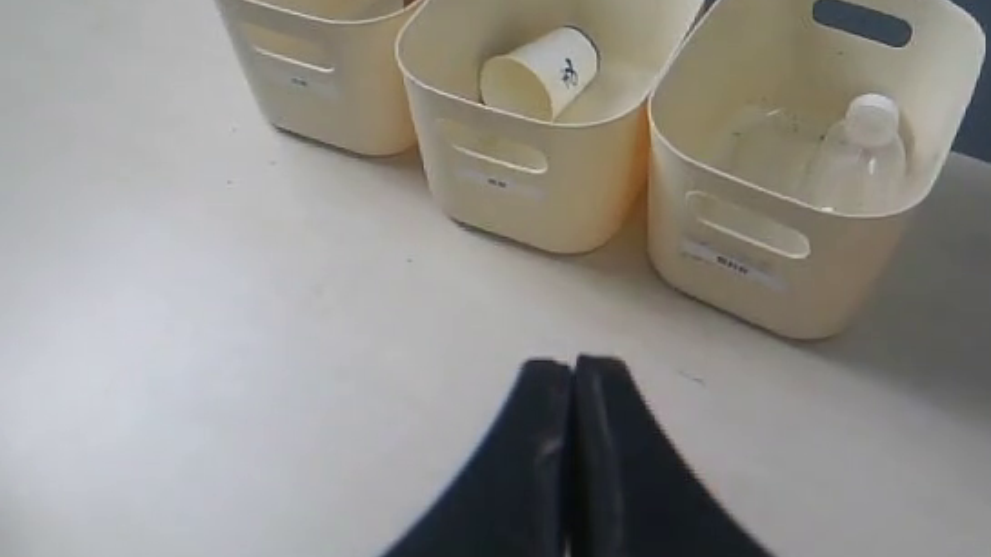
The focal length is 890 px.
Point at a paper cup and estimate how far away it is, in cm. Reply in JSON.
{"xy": [535, 82], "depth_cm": 69.8}
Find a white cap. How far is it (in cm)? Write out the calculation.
Location: (875, 119)
Edge pixels: (871, 93), (871, 146)
Apparent span = 146 − 93 = 53 px
Actual span ≈ 3.7 cm
Depth = focal length × actual span ÷ apparent span = 890 × 3.7 ÷ 53 = 62.1 cm
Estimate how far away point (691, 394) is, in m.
0.58
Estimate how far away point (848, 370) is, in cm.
59.1
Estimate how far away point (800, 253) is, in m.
0.56
